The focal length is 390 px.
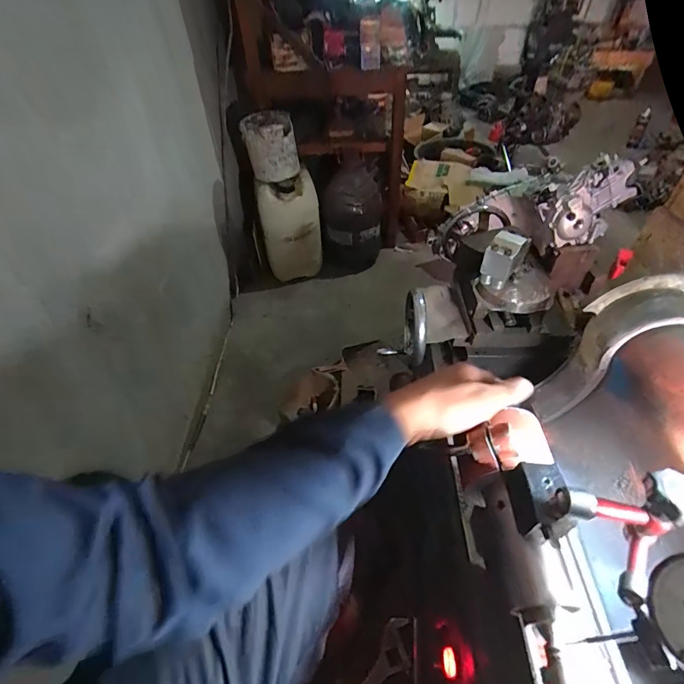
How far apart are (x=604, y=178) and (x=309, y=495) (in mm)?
1724

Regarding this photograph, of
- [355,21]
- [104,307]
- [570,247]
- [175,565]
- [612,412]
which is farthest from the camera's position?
[570,247]

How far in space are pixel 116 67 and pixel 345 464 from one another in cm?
66.3

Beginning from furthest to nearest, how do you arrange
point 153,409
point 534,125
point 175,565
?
point 534,125, point 153,409, point 175,565

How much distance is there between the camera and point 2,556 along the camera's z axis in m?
0.21

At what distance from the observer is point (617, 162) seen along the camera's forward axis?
1.49 meters

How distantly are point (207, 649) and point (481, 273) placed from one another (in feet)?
1.84

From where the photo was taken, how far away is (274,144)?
1440 millimetres

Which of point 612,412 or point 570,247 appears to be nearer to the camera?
point 612,412

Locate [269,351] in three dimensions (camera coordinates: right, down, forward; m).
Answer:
(-0.334, 0.043, 1.813)

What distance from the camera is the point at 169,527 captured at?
27.0 centimetres

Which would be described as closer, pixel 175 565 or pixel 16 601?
pixel 16 601

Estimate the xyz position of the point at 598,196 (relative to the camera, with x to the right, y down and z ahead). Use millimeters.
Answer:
(1003, -571, 1535)

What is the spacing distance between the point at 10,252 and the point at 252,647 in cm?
62.8

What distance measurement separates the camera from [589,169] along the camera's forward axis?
1496 millimetres

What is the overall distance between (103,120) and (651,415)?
102.5cm

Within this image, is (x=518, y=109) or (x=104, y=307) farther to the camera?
(x=518, y=109)

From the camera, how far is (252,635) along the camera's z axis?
1.109 ft

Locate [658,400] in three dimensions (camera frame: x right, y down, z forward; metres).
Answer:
(0.306, 0.057, 0.380)

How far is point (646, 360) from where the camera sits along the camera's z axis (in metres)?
0.40

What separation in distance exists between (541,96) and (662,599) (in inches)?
96.72

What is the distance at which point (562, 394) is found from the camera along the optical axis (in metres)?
0.53

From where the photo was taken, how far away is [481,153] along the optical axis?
230.0 centimetres
